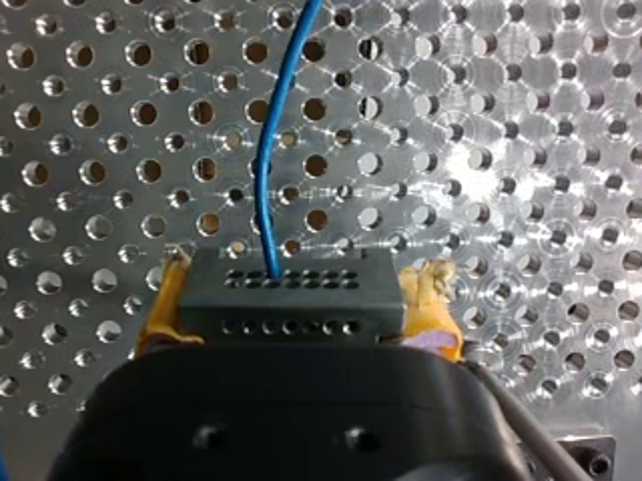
Is the dark connector at (287,301) further away from the camera than point (470,271)? Return a boolean. Answer: false
Distance between point (582,343) and the dark connector at (287,301) please Answer: 17.3 cm
At what distance from the camera does point (544,447) appear? Answer: 17.7 cm
